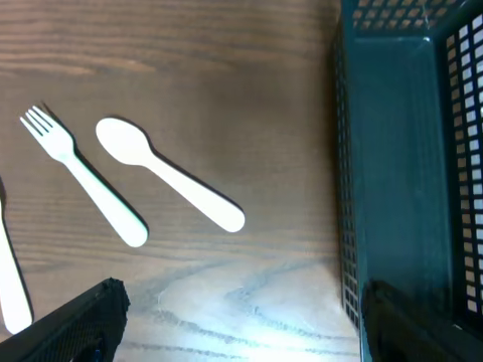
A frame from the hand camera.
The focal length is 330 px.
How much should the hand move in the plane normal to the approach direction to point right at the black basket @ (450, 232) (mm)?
The gripper should go 192mm right and 100mm down.
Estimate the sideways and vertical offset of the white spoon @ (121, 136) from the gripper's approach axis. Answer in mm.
Shift 112mm left and 24mm down.
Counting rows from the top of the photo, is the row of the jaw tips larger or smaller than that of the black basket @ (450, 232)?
The row number is larger for the jaw tips.
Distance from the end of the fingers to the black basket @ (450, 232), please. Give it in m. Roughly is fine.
About 0.28m.
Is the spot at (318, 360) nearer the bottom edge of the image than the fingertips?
Yes.
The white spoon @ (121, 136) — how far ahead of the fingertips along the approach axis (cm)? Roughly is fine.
22cm or so.
